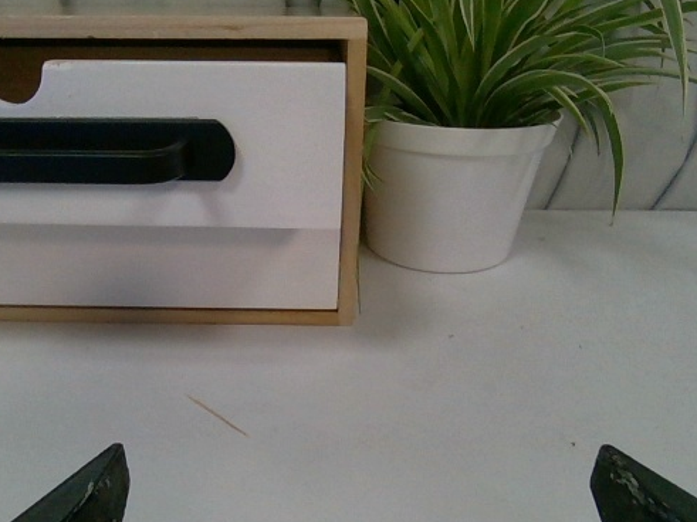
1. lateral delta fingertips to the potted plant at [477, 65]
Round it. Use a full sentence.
Measured left/right from the fingertips, the potted plant at [477, 65] sits 0.12m to the right.
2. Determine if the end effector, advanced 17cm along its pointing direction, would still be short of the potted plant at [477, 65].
yes
